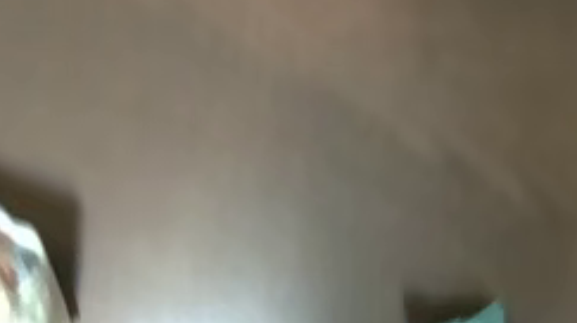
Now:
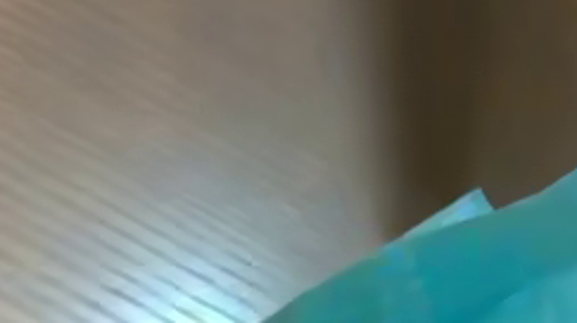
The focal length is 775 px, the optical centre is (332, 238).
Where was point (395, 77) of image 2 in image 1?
[426, 256]
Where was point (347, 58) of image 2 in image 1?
[400, 244]
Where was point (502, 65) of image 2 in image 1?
[487, 252]
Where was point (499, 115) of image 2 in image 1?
[485, 280]
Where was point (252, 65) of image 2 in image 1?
[345, 245]
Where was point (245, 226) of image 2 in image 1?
out of view
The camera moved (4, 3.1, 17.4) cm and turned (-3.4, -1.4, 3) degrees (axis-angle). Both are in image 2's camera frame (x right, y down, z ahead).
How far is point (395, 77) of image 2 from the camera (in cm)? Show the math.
Match in image 1: (426, 256)
Lens distortion: small
Corrected for the turn = (426, 256) rotated by (3.4, 1.4, -3) degrees = (445, 205)
Disparity in y = 205 - 77 = 128 px
Pixels from centre = 205 - 238 = -33 px
Depth = (focal length * move down - pixels from centre * move ahead) / disparity = (775 * 3.1 - (-33) * 17.4) / 128 = (2402.5 - (-574.2)) / 128 = 2976.7 / 128 = 23.3 cm
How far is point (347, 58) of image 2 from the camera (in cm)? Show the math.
Match in image 1: (400, 244)
Lens distortion: small
Corrected for the turn = (400, 244) rotated by (3.4, 1.4, -3) degrees = (418, 194)
Disparity in y = 194 - 58 = 136 px
Pixels from centre = 194 - 238 = -44 px
Depth = (focal length * move down - pixels from centre * move ahead) / disparity = (775 * 3.1 - (-44) * 17.4) / 136 = (2402.5 - (-765.6)) / 136 = 3168.1 / 136 = 23.3 cm
